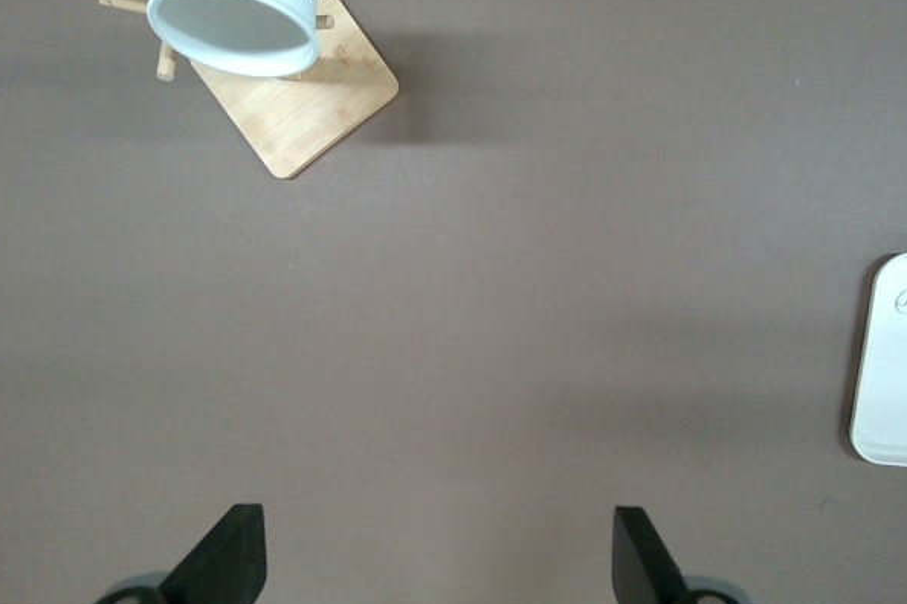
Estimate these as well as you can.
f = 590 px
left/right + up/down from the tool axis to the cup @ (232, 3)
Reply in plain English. Correction is 0.126 meters to the left and 0.221 meters up.
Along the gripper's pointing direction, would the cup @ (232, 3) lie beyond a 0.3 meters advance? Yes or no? No
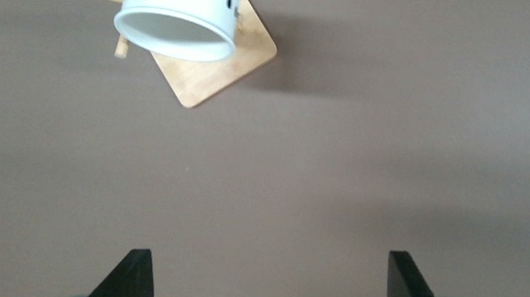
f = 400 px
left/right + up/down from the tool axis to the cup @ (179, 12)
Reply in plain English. Correction is 0.072 meters to the left and 0.128 meters up.
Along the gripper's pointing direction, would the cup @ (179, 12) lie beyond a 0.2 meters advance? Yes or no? No
